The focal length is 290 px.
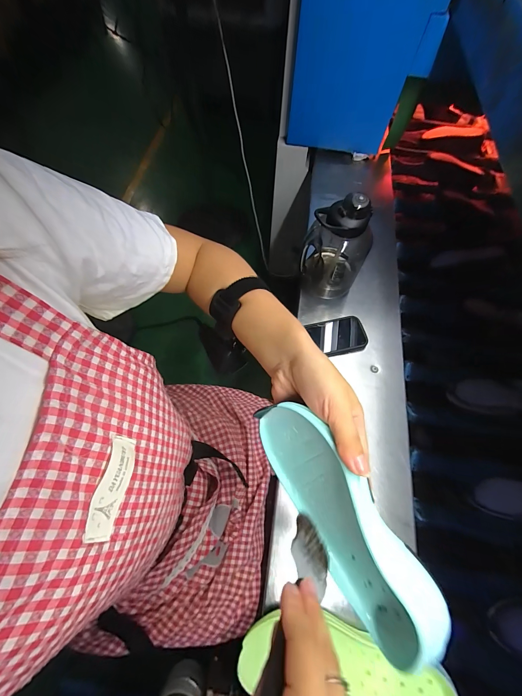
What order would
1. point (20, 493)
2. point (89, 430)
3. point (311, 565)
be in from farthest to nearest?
point (311, 565) → point (89, 430) → point (20, 493)

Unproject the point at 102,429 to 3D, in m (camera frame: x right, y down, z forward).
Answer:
(-0.111, 0.057, 0.200)

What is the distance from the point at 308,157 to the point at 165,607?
1.150 meters

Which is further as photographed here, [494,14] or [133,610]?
[494,14]

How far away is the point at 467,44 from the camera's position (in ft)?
1.792

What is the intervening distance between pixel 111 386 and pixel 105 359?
0.84 inches

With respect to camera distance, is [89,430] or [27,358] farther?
[89,430]

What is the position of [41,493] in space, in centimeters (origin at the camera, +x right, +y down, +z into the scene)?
(-12.5, 8.3, 16.4)

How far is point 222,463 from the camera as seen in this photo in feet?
1.520

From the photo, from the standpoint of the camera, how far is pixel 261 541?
1.638 feet

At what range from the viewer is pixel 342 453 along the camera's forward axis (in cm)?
21.3

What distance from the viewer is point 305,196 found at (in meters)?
1.078

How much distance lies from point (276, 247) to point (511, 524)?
4.026ft

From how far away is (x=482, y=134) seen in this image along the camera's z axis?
0.992m

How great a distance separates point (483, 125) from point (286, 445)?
1.373m

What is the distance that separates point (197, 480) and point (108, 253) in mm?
323

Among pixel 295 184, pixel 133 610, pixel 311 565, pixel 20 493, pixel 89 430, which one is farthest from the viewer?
pixel 295 184

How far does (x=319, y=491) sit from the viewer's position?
0.820 ft

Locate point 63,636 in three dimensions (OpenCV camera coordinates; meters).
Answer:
(-0.124, 0.181, 0.179)

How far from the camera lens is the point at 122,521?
0.689 feet

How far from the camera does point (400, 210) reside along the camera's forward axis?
933 millimetres

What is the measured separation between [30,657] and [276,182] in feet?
4.143

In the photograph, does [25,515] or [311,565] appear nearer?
[25,515]
